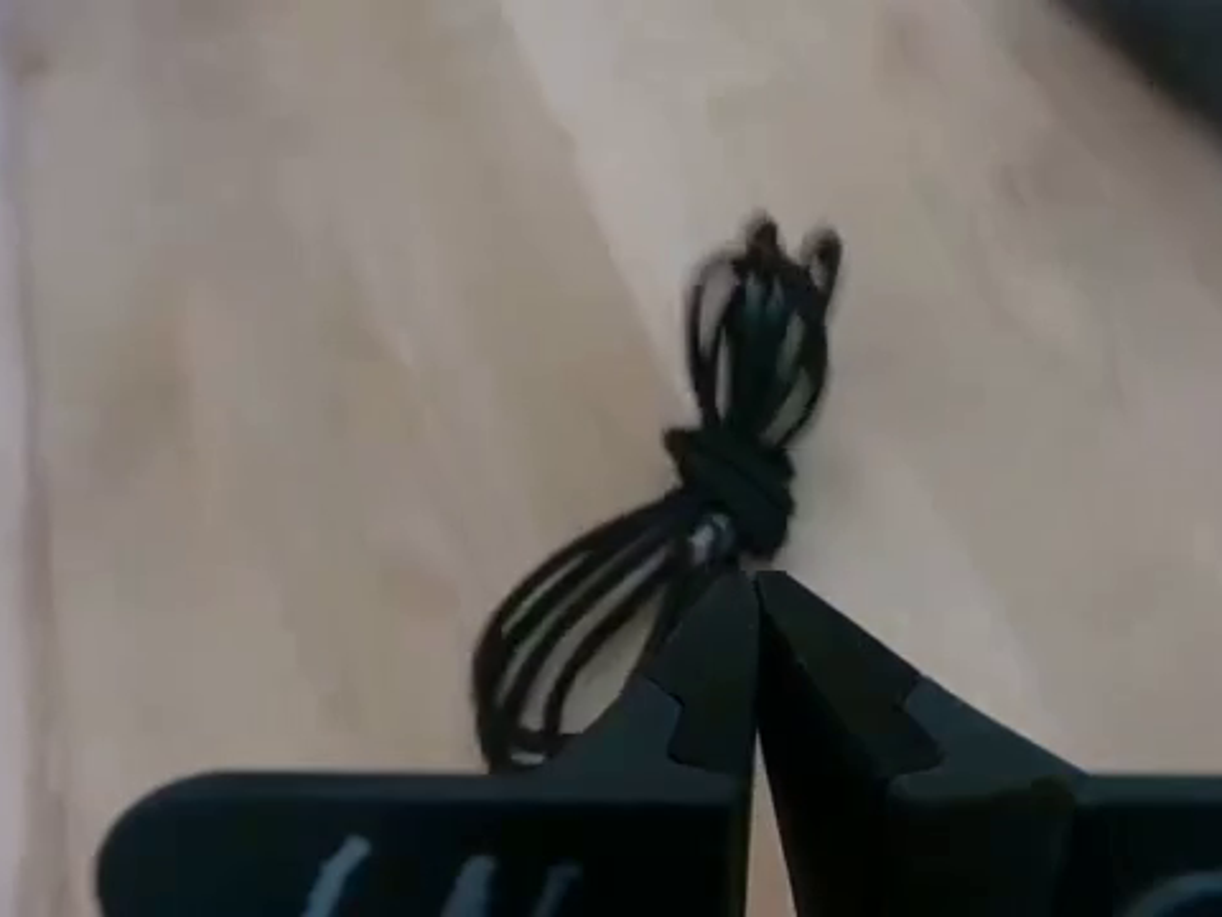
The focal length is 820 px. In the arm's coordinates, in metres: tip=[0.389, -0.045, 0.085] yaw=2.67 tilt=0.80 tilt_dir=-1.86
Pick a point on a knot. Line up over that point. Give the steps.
Knot: at (734, 472)
Where the gripper would land: (787, 700)
Gap right in the image ≈ -0.008 m
Gap up in the image ≈ 0.047 m
Image right, in the arm's axes = (cos(yaw), sin(yaw)) = (cos(2.67), sin(2.67)) = (-0.891, 0.454)
Image up, in the arm's axes = (-sin(yaw), cos(yaw)) = (-0.454, -0.891)
Move = gap right * image right + gap up * image up = -0.008 * (-0.891, 0.454) + 0.047 * (-0.454, -0.891) = (-0.014, -0.046) m
Goal = tip + move = (0.389, -0.045) + (-0.014, -0.046) = (0.375, -0.091) m
Distance to move = sqrt((-0.014)^2 + (-0.046)^2) = 0.048 m
Lined up before moving (within 0.02 m)? 0.048 >= 0.02, so no
